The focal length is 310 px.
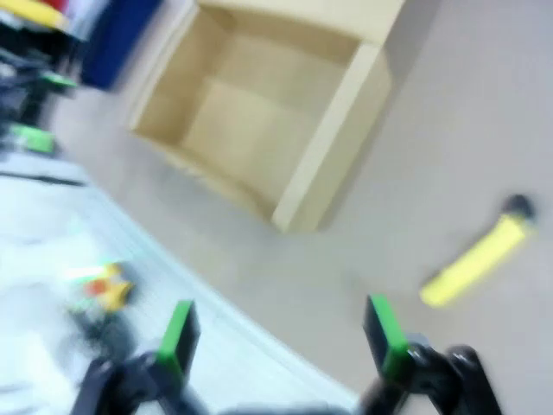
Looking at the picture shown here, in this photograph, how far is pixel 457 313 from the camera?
269 mm

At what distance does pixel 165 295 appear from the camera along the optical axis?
24.09 inches

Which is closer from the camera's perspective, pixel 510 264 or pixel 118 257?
pixel 510 264

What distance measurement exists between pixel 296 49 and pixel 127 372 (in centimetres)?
36.5

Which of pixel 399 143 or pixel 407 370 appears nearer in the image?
pixel 407 370

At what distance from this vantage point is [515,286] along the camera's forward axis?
243mm

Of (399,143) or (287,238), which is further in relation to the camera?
(287,238)

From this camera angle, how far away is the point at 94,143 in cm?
51.5

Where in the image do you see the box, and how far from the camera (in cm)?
(333, 139), 24.3 cm

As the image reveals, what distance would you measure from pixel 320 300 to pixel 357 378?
101 mm

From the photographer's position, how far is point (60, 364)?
727 millimetres

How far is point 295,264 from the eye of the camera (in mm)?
346

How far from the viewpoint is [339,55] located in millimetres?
296

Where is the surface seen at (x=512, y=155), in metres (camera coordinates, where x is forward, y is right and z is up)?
(0.247, 0.237, 0.059)

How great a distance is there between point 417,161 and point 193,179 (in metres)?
0.280

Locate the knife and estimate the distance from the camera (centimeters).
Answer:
(479,259), 25.4 centimeters

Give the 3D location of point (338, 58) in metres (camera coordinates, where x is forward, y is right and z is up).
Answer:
(0.305, 0.066, 0.168)

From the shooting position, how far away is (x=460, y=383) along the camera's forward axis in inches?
2.97

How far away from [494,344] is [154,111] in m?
0.469
